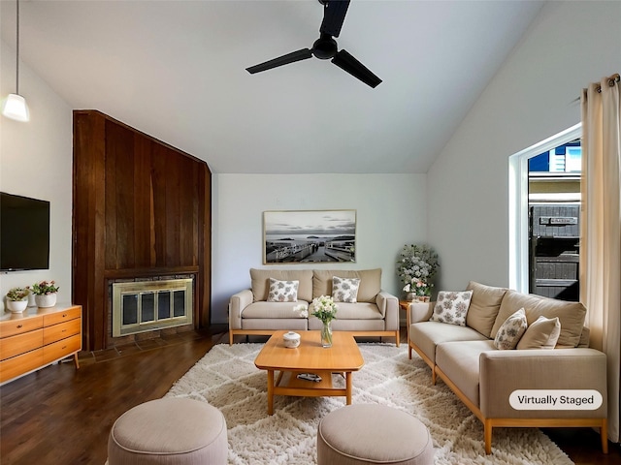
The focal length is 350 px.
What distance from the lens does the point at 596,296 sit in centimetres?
237

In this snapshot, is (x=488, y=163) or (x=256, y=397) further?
(x=488, y=163)

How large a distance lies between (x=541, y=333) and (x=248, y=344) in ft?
10.4

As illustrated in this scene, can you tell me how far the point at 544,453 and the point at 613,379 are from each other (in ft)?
2.08

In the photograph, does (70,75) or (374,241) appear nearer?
(70,75)

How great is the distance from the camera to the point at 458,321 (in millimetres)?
3525

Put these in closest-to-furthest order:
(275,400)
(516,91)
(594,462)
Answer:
1. (594,462)
2. (275,400)
3. (516,91)

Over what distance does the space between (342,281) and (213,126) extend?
2691 millimetres

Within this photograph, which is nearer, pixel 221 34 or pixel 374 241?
pixel 221 34

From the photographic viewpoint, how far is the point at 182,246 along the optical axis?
500 cm

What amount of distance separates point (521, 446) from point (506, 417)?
0.22 meters

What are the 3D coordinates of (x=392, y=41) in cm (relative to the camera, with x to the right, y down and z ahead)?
(76, -178, 324)

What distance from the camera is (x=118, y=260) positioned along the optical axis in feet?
14.0

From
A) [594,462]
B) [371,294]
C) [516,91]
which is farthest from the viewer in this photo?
[371,294]

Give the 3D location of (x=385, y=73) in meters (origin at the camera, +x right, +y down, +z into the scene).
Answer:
(0.78, -1.66, 3.63)

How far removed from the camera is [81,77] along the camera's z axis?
11.8ft

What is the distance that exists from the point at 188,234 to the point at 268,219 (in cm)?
123

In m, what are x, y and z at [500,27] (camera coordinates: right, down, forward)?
(1.69, -1.83, 3.11)

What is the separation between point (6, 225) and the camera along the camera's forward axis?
3115mm

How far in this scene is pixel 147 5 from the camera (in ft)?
9.32

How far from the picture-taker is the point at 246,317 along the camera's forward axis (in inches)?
173

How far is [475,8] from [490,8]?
12 cm

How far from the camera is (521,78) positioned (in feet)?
10.5
